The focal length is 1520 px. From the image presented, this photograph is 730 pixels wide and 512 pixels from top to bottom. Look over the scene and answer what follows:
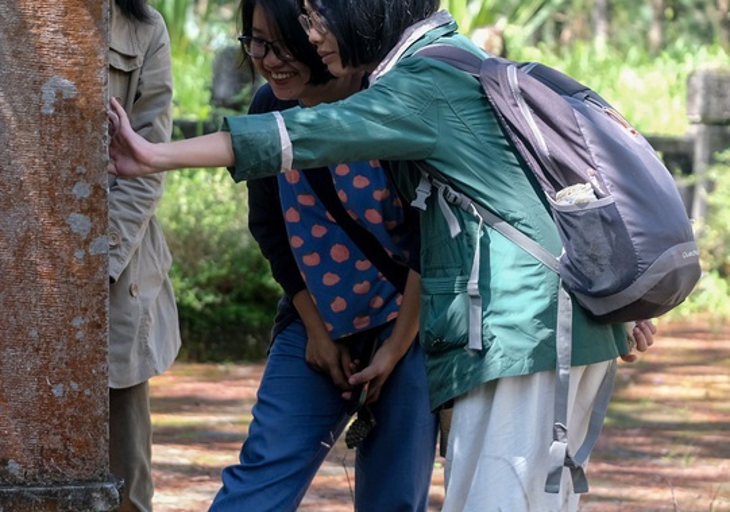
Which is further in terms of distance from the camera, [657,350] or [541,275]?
[657,350]

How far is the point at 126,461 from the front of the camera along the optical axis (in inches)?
140

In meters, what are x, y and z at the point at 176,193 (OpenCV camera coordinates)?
(-1.23, -0.41, 9.79)

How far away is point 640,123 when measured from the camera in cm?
1454

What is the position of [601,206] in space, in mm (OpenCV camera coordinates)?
(434, -92, 2832)

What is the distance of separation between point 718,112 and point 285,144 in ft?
34.0

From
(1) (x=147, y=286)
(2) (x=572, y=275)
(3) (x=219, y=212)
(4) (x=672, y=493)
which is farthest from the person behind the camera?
(3) (x=219, y=212)

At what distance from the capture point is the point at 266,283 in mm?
9338

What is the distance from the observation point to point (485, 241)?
2.96 m

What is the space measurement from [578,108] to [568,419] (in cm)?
60

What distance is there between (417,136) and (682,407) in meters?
5.82

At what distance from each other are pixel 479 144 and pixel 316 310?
623 millimetres

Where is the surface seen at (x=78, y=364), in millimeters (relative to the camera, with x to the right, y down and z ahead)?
(-584, 223, 3077)

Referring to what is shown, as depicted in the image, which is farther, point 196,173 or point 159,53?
point 196,173

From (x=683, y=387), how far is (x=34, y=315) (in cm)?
653

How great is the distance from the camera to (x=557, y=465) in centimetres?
293

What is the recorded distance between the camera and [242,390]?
27.5 ft

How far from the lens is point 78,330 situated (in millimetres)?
3068

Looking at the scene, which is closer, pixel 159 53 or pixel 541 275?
pixel 541 275

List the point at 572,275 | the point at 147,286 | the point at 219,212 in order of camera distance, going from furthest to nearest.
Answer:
the point at 219,212
the point at 147,286
the point at 572,275

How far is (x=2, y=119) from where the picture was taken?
9.75ft

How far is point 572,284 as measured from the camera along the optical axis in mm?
2877

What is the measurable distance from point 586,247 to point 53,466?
1.15 meters
